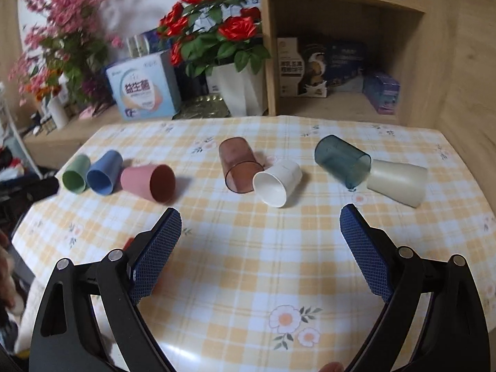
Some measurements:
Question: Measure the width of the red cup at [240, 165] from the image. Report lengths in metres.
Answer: approximately 0.057 meters

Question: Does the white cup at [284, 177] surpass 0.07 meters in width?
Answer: no

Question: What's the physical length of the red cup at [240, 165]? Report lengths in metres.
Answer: approximately 0.105 meters

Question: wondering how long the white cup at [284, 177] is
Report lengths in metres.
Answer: approximately 0.082 meters

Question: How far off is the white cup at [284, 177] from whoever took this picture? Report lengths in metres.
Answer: approximately 0.323 meters

